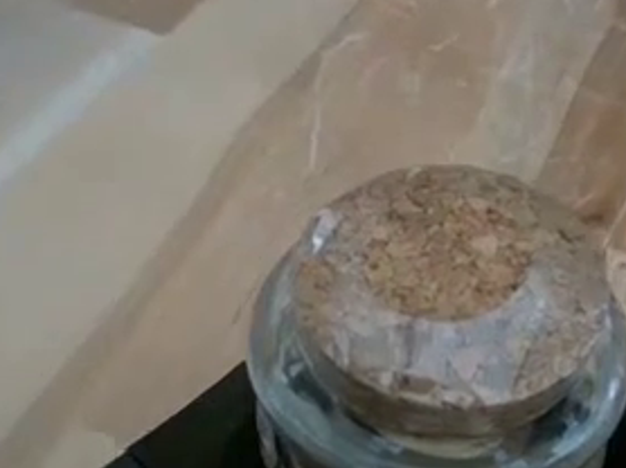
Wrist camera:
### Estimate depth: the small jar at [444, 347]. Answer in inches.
2.6 inches.

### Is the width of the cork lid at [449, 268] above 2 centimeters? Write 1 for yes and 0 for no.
1

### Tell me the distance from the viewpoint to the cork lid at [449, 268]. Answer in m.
0.071 meters.

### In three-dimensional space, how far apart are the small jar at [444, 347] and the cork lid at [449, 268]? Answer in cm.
0.9 centimeters.

